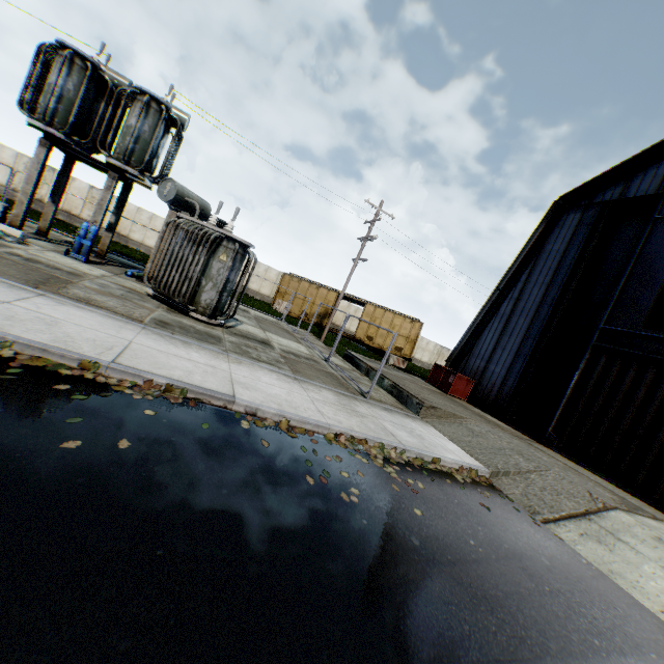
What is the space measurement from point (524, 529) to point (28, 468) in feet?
23.6

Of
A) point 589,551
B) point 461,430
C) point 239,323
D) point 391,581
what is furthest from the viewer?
point 239,323

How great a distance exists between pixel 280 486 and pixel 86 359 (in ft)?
10.6

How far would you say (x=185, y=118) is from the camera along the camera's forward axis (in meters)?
14.8

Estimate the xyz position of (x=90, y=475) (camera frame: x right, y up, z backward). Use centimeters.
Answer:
(-215, -128, -296)

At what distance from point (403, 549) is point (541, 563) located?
2.71 m

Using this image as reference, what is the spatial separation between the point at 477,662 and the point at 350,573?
47.7 inches

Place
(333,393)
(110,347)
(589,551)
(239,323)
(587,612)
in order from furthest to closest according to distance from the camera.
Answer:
1. (239,323)
2. (333,393)
3. (589,551)
4. (110,347)
5. (587,612)

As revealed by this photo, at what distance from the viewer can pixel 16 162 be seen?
2577cm

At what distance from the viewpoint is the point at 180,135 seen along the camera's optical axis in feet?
44.4

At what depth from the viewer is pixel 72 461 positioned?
3.03 meters

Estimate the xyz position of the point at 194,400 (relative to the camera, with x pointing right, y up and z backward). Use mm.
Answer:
(-2163, -1085, -5223)

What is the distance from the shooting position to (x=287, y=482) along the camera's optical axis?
4184mm

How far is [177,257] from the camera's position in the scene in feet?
35.9

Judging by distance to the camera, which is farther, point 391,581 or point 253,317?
point 253,317

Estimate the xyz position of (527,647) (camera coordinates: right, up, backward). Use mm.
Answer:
(1875, -3029, -3184)

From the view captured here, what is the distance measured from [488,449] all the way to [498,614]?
20.8 feet

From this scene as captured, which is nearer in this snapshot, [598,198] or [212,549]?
[212,549]

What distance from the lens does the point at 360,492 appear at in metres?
4.74

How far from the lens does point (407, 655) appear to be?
2.57 metres

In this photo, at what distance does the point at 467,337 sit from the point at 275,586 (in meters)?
17.7

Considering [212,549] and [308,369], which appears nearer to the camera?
[212,549]

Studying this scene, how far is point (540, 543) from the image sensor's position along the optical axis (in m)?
5.67
